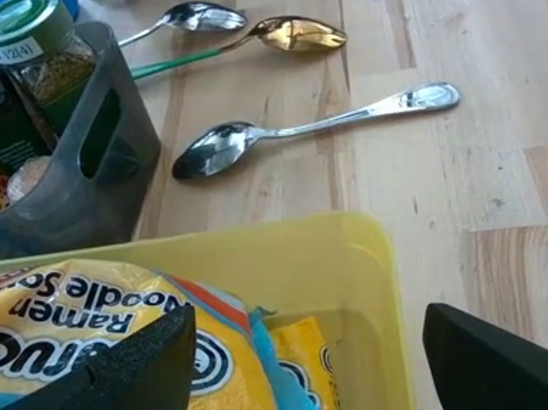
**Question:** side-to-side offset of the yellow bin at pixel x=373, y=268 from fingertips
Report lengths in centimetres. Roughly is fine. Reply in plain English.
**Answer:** The TCP must translate sideways to align with the yellow bin at pixel x=373, y=268, by 3 cm to the right.

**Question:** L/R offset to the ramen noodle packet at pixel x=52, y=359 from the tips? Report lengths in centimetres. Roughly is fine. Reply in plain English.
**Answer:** Compared with the fingertips, the ramen noodle packet at pixel x=52, y=359 sits off to the side by 7 cm to the left.

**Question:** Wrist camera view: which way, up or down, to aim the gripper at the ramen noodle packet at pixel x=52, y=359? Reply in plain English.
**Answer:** From the wrist cam's viewpoint, getting the tool on the ramen noodle packet at pixel x=52, y=359 means going down.

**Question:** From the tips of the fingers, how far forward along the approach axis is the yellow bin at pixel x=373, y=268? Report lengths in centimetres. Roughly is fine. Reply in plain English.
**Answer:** The remaining forward travel before the fingers are even with the yellow bin at pixel x=373, y=268 is 7 cm.

